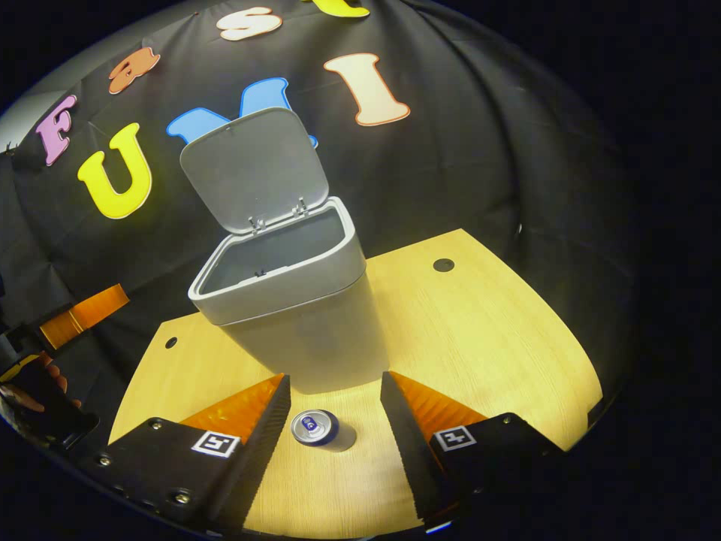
[INFO] depth order the wooden desktop at (482, 337) vs the spot at pixel (269, 313) - farther: wooden desktop at (482, 337)
[INFO] d_depth(the spot at pixel (516, 246), the pop can at (315, 428)) (m): 0.571
[INFO] the white garbage bin at (301, 315) distance from lens (m): 0.247
[INFO] the spot at pixel (413, 261) depth (m): 0.654
[INFO] the spot at pixel (339, 376) ↔ the wooden desktop at (482, 337) distance (m): 0.272
[INFO] the spot at pixel (384, 277) depth (m): 0.624
[INFO] depth to the spot at pixel (339, 376) (m): 0.334
[INFO] viewer distance to the spot at pixel (511, 143) (m): 0.565
